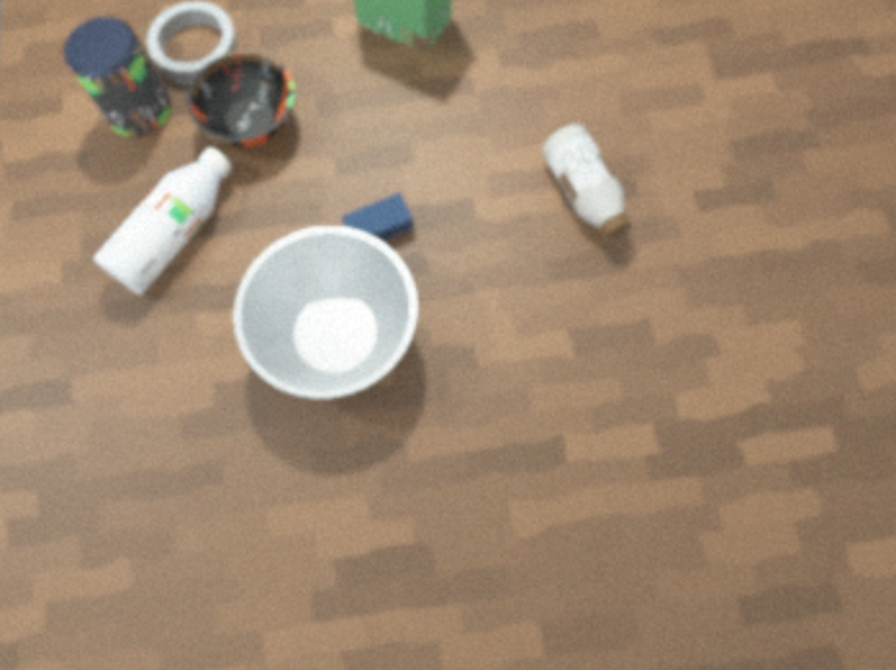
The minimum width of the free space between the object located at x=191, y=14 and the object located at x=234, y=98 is 2.2 centimetres.
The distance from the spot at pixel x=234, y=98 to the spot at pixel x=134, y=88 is 11.1 centimetres.
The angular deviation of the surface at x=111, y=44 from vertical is 89°.
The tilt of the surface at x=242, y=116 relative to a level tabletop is 1°.
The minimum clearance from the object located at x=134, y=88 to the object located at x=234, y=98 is 3.5 centimetres.
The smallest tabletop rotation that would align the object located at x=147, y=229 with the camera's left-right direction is 56°.
